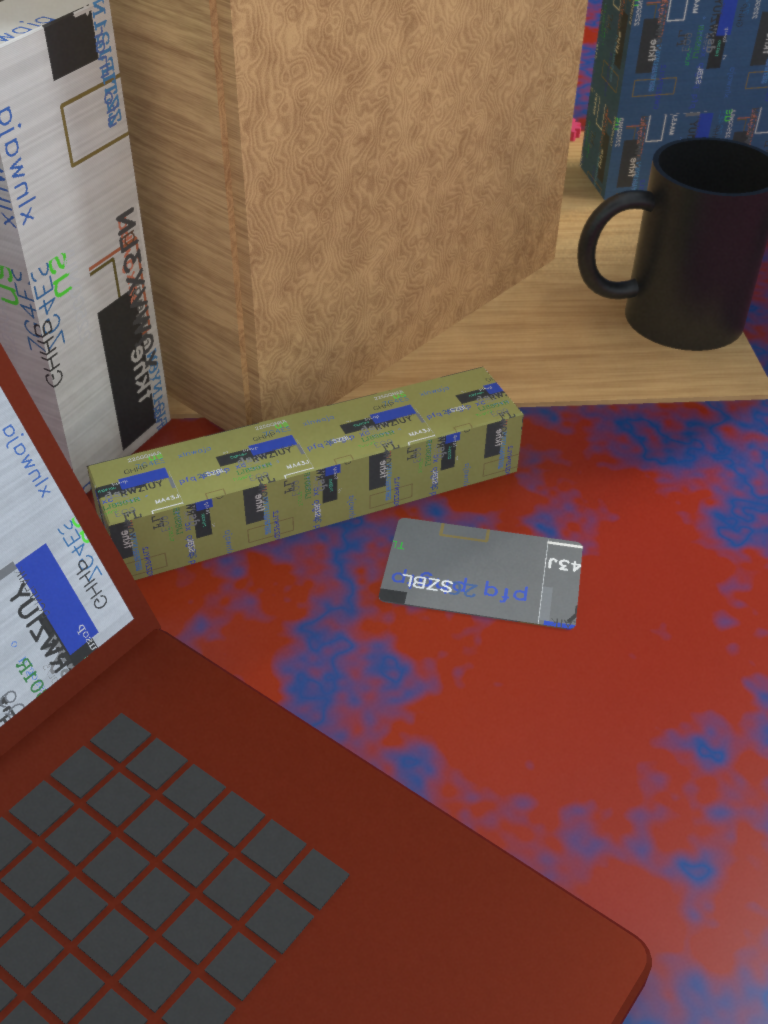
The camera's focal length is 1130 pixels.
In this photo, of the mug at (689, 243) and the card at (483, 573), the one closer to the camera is the card.
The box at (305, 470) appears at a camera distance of 20 inches.
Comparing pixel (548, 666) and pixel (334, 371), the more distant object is pixel (334, 371).
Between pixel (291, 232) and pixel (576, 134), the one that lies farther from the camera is pixel (576, 134).
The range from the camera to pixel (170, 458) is 20 inches.
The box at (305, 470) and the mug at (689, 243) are 10 inches apart.
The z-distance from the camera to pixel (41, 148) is 17 inches.
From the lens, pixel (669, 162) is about 24 inches away.
